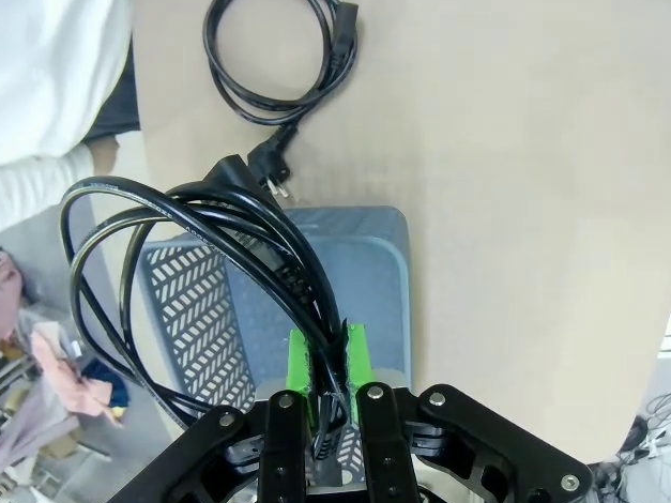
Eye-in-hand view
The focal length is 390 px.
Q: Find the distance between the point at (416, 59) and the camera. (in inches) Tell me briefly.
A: From the viewpoint of this photo, the point at (416, 59) is 12.2 inches away.
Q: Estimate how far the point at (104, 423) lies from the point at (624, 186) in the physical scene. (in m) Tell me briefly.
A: The 3D distance between the point at (624, 186) and the point at (104, 423) comes to 3.006 meters.
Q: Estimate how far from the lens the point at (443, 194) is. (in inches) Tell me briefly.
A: In this image, the depth of the point at (443, 194) is roughly 13.6 inches.
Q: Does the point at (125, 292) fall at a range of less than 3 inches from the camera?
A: no
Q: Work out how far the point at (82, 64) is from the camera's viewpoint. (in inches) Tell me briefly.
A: Relative to the camera, the point at (82, 64) sits at a depth of 13.0 inches.
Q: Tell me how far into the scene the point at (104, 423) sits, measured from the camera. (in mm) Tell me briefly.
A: From where the picture was taken, the point at (104, 423) is about 2225 millimeters away.
